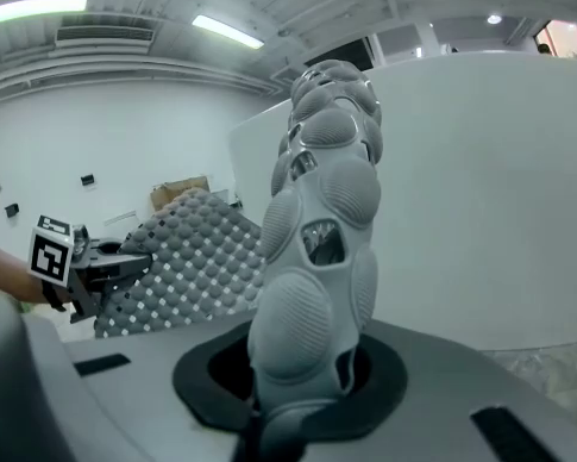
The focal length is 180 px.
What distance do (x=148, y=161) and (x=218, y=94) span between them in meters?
1.904

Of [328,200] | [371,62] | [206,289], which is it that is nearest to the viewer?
[328,200]

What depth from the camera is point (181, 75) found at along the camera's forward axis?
2110 millimetres

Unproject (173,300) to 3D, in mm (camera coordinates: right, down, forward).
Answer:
(-196, 119, 270)

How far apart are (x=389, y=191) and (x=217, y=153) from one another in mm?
3394

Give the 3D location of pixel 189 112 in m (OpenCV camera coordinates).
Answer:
(-1.717, -1.992, 2.520)

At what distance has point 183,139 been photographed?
252.3cm

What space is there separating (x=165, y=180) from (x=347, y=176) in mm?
3051

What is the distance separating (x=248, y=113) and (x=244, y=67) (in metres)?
0.975

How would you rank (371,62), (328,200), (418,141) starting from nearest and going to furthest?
(328,200) → (418,141) → (371,62)

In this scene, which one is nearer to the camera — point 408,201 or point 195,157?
point 408,201

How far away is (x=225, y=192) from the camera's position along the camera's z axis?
254.6cm

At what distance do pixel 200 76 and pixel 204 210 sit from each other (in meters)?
3.536

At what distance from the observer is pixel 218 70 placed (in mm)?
2299

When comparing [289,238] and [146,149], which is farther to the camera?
[146,149]

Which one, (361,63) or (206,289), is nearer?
(206,289)

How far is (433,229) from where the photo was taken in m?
0.238

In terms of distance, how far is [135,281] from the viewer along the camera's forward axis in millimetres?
256

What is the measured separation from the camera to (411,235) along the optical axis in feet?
0.867

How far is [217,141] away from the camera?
2.979m

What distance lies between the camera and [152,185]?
2.236m

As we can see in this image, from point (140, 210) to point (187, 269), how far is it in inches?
104.51

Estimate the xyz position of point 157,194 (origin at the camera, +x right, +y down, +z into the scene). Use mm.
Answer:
(-1607, -425, 1924)
